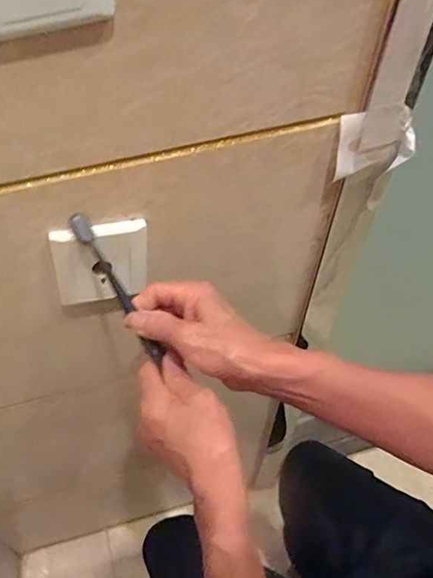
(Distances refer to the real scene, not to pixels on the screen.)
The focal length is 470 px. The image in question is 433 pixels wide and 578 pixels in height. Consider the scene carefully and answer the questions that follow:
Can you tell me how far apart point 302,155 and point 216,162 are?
0.076 m

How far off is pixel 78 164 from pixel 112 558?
820 mm

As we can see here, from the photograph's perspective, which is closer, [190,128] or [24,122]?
[24,122]

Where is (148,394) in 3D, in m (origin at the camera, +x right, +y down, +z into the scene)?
(-0.053, 0.081, 0.345)

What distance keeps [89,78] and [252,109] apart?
0.405 feet

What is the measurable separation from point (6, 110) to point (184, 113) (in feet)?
0.405

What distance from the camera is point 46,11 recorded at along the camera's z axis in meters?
0.268

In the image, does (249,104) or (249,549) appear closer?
(249,549)

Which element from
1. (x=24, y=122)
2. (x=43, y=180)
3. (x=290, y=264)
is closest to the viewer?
(x=24, y=122)

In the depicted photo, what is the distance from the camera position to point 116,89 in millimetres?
322

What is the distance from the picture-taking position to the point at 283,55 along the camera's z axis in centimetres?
35.1

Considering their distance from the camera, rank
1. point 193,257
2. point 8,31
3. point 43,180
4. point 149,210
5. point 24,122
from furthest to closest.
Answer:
point 193,257 > point 149,210 > point 43,180 > point 24,122 > point 8,31

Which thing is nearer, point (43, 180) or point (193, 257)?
point (43, 180)

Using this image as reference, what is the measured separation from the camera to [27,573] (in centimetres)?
81.3

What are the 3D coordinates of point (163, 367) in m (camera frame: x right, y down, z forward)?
(-0.044, 0.064, 0.369)

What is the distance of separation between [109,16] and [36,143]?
9.2 cm

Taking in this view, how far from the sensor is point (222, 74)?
0.344 metres

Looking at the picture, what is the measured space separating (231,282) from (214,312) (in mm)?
139

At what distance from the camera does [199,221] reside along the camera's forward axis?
1.411 feet

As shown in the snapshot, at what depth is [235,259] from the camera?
47.5 cm

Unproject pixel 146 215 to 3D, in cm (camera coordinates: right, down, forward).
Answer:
(-6.1, -6.0, 40.1)

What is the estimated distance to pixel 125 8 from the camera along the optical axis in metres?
0.293

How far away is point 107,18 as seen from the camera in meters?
0.288
